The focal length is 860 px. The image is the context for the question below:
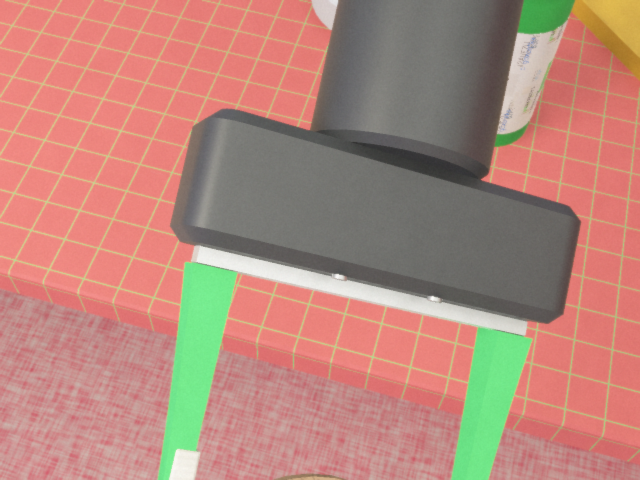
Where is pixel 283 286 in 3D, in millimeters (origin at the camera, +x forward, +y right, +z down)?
(556, -24, 30)

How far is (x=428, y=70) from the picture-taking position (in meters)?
0.26

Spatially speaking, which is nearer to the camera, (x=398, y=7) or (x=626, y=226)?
(x=398, y=7)

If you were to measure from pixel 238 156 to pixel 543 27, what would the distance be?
0.33 metres

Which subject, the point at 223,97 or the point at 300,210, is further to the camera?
the point at 223,97

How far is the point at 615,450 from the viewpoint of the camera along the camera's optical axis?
0.52m

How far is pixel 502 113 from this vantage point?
0.59 meters

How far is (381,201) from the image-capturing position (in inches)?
10.61

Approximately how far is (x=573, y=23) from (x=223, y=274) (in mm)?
522

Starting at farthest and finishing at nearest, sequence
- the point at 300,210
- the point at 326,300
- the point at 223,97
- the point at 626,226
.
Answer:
the point at 223,97, the point at 626,226, the point at 326,300, the point at 300,210

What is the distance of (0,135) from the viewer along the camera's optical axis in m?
0.61

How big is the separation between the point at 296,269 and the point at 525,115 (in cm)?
37.3

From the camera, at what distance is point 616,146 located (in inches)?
24.73

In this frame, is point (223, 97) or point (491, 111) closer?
point (491, 111)

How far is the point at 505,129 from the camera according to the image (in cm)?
60.7

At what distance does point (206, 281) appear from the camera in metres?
0.26

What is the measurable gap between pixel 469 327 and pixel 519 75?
166mm

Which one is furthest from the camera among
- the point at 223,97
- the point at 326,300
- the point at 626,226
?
the point at 223,97

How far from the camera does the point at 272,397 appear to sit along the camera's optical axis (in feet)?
4.52

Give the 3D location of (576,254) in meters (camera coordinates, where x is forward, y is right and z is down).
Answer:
(0.578, 0.172, 0.010)

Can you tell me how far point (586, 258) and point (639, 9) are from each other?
24.9 centimetres

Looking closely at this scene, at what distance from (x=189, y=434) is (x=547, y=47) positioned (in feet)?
1.25

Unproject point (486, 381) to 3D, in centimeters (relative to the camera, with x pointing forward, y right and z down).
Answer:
(29.7, 5.7, 4.9)
